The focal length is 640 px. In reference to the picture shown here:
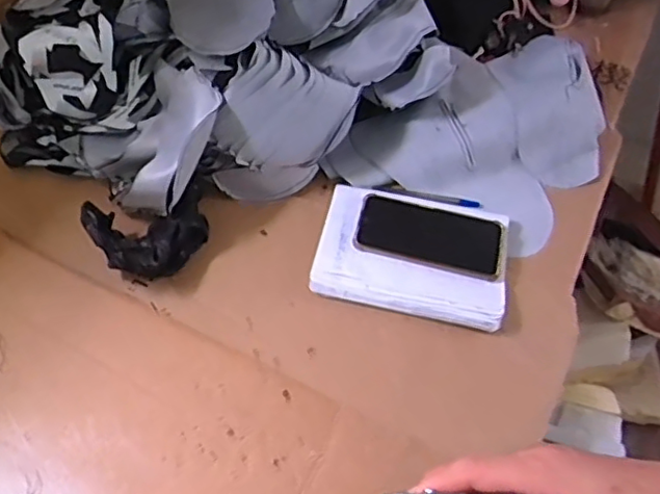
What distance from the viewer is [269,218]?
2.553 feet

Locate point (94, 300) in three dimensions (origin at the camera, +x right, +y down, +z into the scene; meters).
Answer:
(-0.266, 0.059, 0.700)

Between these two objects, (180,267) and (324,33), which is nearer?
(180,267)

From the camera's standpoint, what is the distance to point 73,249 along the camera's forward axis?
2.386 ft

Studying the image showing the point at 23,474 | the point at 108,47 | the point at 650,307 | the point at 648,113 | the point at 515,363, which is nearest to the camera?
the point at 23,474

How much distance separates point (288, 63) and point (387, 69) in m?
0.127

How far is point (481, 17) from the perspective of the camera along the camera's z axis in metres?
0.954

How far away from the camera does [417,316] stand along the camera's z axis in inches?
27.97

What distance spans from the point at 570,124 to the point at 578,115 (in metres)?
0.018

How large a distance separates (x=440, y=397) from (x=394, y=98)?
366 mm

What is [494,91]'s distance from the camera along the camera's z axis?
849mm

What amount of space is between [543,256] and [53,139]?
0.624 metres

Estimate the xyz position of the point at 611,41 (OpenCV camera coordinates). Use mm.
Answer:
(428, -318, 1008)

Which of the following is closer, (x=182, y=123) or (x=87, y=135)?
(x=182, y=123)

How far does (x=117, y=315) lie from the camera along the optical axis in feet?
2.278

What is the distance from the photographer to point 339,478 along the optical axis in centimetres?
61.5

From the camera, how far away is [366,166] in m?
0.805

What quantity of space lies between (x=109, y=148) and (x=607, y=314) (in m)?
0.890

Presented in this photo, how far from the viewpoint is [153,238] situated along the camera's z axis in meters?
0.692

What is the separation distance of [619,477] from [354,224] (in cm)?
44.1

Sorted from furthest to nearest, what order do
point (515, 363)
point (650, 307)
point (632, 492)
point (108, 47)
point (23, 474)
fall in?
point (650, 307), point (108, 47), point (515, 363), point (23, 474), point (632, 492)

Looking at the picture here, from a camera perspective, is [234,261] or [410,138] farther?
[410,138]

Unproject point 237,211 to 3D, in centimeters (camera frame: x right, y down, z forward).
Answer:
(-11.6, -4.5, 78.0)
